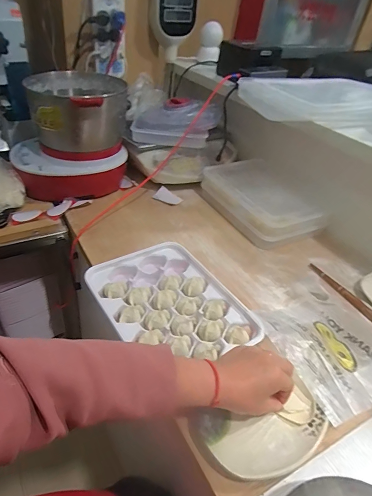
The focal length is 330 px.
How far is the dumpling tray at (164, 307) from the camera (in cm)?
60.5
